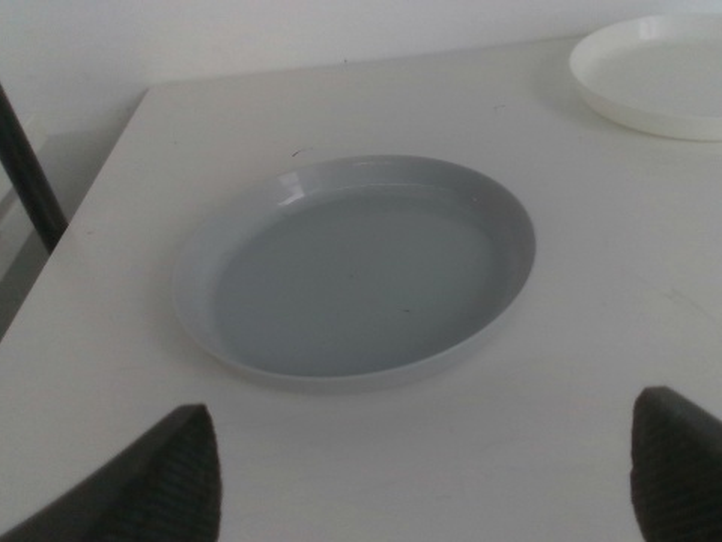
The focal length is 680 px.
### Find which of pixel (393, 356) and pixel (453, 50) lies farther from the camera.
pixel (453, 50)

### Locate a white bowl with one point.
(710, 76)

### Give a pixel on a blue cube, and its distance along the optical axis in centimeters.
no blue cube in view

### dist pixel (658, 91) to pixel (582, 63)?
approximately 6.7 cm

